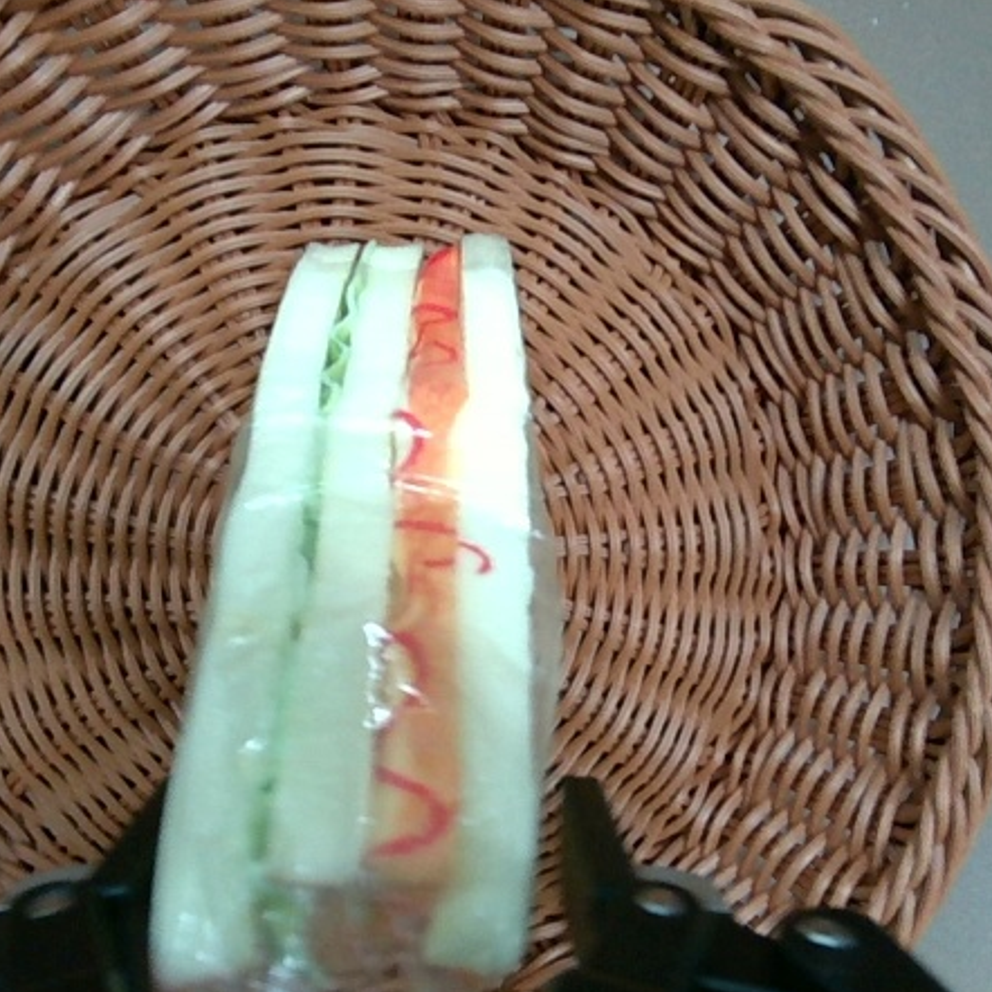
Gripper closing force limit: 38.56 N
Query: Please give the three-axis offset from the jaws to the sandwich at (366, 654). I need it in centimetres. Leave out the unit. Count right and up and forward as positive.
Result: [+0, +4, -3]
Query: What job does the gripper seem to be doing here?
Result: Handling a wrapped sandwich at a basket
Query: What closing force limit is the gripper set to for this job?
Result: The gripper's closing force limit is 38.56 N.
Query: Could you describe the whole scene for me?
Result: A brown wicker basket fills most of the view, with a plain grey surface showing at the right corners. In front of it is a sandwich in clear plastic, with white bread, a green filling and an orange-red filling. Dark gripper jaws reach in from the bottom on both sides of it.
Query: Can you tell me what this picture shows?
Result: A sandwich in clear wrapping is seen between the dark jaws of a gripper, above a round woven basket.
